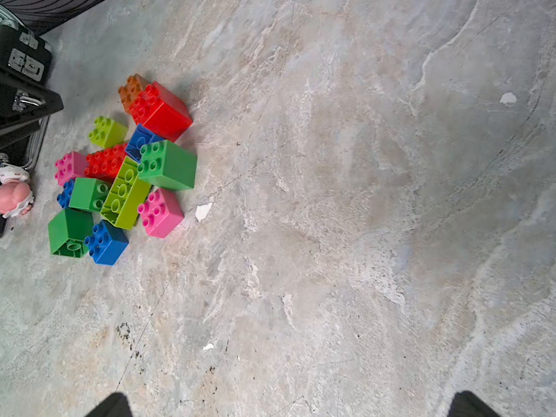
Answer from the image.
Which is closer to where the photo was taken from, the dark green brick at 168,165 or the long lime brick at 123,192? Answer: The dark green brick
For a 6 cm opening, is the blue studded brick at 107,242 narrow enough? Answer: Yep
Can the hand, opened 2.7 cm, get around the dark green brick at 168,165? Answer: Nope
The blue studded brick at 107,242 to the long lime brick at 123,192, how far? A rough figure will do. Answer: 5 cm
